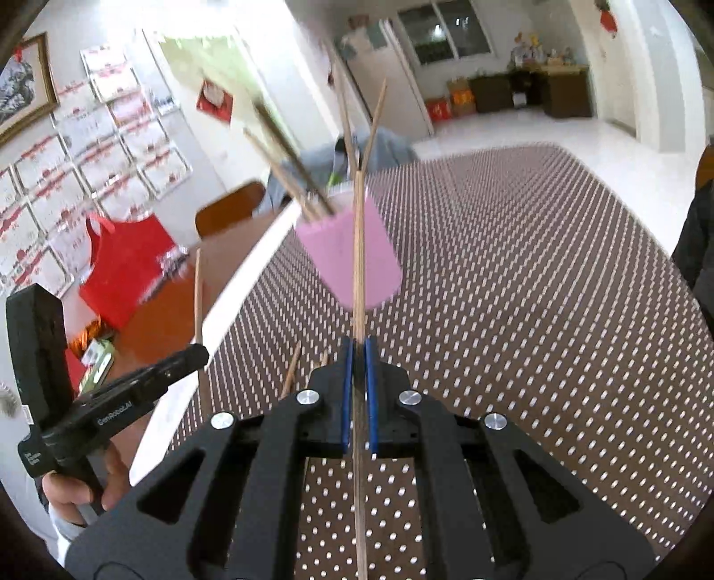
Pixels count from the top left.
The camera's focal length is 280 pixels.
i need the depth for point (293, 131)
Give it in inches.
Approximately 80.6 inches
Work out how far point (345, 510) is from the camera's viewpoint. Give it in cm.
Approximately 13.7 centimeters
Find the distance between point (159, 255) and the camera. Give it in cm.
Approximately 82.3 centimeters
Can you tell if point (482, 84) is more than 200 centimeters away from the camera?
Yes
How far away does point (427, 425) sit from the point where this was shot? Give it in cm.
Approximately 6.6 centimeters
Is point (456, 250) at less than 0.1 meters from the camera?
No
